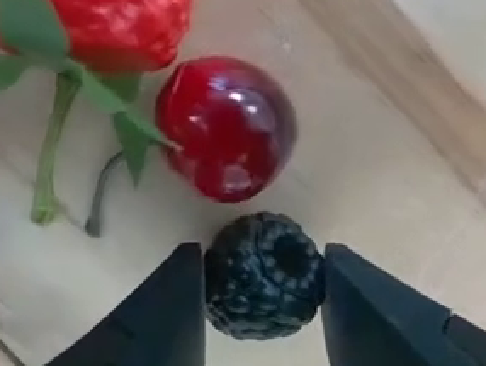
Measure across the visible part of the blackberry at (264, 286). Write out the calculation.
Actual size ≈ 2.5 cm
Opposite edges: (264, 211), (264, 339)
Size in the image = 339 - 211 = 128 px
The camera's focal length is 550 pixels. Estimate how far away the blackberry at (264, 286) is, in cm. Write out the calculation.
Distance = focal length · actual size / size in the image = 550 · 2.5 / 128 = 10.7 cm
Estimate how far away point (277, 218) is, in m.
0.108
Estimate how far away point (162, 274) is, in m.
0.089
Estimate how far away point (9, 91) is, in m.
0.105
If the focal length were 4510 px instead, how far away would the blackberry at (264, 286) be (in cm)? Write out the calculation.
Distance = focal length · actual size / size in the image = 4510 · 2.5 / 128 = 88.1 cm
